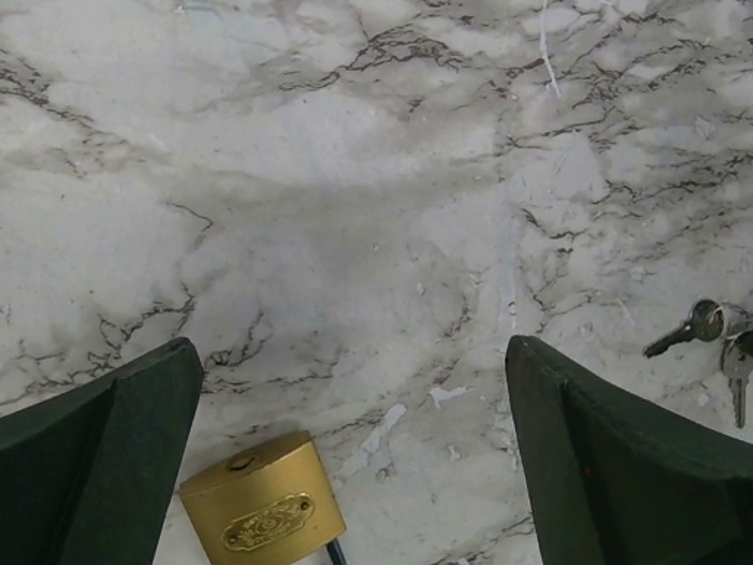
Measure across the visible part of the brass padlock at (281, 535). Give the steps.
Real span ≈ 4.7 cm
Opposite edges: (211, 563), (340, 512)
Span in the image = √((340 - 211)² + (563 - 512)²) = 139 px
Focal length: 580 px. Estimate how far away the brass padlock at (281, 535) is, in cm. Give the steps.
Distance from the camera = focal length × real span / span in the image = 580 × 4.7 / 139 = 19.6 cm
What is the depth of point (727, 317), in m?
0.263
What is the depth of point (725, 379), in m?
0.268
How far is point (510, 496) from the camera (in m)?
0.243
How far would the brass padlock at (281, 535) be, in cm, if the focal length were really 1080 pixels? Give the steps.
Distance from the camera = focal length × real span / span in the image = 1080 × 4.7 / 139 = 36.5 cm
